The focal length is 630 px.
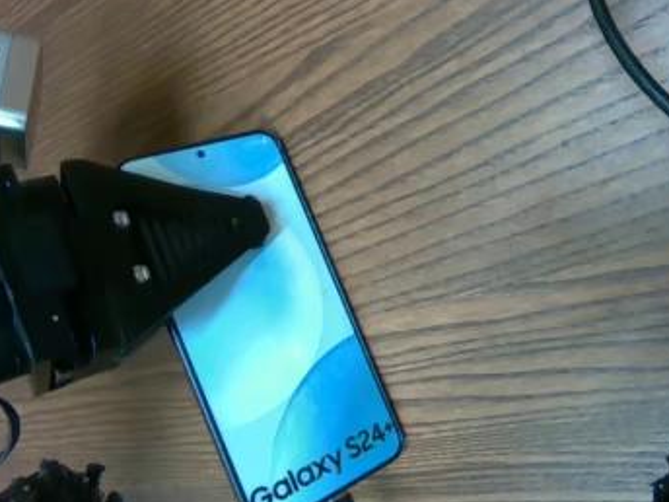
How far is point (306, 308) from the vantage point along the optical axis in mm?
277

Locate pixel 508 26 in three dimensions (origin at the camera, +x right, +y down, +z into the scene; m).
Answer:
(0.065, -0.084, 0.234)

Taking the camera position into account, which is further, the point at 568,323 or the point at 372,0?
the point at 372,0

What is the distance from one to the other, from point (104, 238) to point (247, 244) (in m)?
0.058

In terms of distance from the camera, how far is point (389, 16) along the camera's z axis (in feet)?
0.850

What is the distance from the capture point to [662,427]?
0.222 metres

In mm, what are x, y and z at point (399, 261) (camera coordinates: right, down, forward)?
(29, 5, 271)

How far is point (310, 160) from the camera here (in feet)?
0.947

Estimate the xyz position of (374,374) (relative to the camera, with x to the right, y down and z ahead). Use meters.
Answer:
(0.018, 0.055, 0.280)

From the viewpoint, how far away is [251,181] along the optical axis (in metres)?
0.284

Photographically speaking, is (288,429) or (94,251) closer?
(94,251)

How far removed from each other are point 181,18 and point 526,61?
174 millimetres

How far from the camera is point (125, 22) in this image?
33.9 cm

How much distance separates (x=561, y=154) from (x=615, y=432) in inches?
4.24

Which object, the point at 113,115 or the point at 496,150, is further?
the point at 113,115

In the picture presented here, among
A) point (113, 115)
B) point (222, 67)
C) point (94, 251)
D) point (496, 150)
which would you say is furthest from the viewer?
point (113, 115)

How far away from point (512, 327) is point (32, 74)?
20.7cm

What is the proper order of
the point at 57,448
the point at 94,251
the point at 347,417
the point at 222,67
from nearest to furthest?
the point at 94,251
the point at 347,417
the point at 222,67
the point at 57,448

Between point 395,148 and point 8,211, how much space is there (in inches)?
5.70

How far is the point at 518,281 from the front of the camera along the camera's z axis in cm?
24.4

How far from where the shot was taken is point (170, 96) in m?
0.328

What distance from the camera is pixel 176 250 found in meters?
0.242

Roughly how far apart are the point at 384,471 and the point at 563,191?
0.151m
